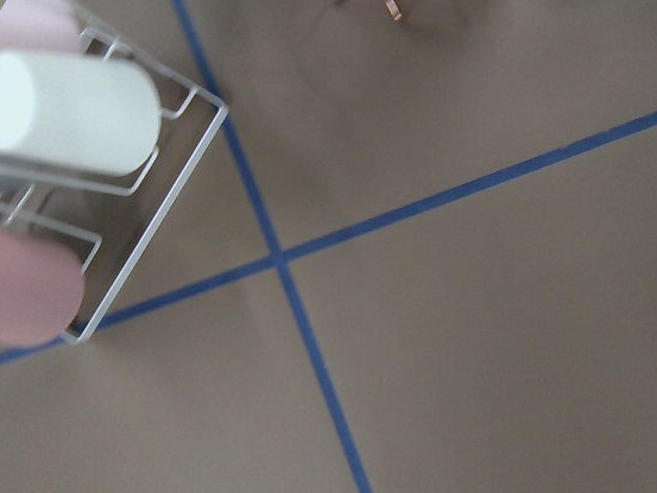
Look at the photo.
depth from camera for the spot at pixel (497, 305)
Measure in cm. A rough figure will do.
41 cm

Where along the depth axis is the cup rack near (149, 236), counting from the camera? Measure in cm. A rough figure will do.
45 cm

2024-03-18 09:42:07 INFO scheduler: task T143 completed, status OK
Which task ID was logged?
T143

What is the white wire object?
A wire rack

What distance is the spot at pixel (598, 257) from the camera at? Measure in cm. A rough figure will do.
40 cm

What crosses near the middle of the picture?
Two blue lines

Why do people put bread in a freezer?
Freezing bread keeps it from going stale or mouldy for longer.

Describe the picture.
A white wire rack holding pink and white cup-like objects sits on a grey-brown surface crossed by blue lines, with part of a copper-coloured object at the top edge.

